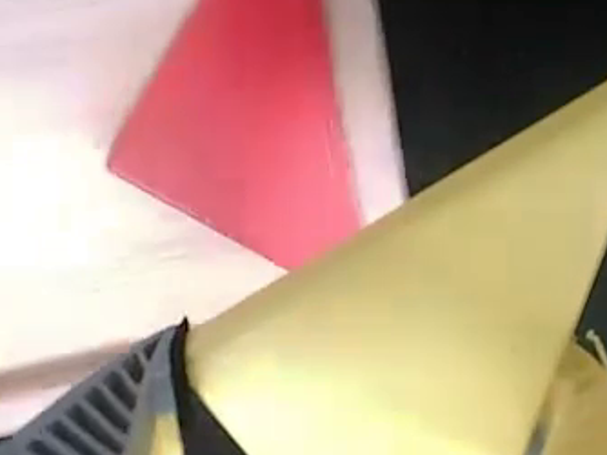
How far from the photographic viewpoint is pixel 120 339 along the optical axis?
18.7 centimetres

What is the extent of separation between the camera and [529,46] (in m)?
0.166

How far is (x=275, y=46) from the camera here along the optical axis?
0.157 metres

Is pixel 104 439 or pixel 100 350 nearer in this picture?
pixel 104 439

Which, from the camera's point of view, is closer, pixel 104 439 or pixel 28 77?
pixel 104 439

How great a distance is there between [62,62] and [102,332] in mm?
63

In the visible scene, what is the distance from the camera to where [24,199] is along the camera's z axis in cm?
16.9

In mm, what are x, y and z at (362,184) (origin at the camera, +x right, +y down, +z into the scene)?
(12, -9, 174)

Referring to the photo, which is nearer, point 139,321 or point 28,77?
point 28,77

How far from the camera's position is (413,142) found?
0.173 metres

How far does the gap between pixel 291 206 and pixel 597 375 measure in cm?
7.5

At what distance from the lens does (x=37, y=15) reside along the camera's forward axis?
152 millimetres

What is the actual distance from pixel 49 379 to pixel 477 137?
111mm

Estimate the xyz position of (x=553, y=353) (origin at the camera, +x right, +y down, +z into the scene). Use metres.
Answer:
(0.035, 0.018, 0.118)

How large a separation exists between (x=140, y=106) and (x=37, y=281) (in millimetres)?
48

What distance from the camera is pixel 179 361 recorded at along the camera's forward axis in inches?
4.57

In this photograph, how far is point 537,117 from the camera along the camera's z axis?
173mm

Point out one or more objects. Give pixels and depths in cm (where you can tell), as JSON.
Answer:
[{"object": "red triangle", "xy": [240, 110], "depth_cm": 16.3}, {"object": "large yellow triangle", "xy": [420, 383]}]
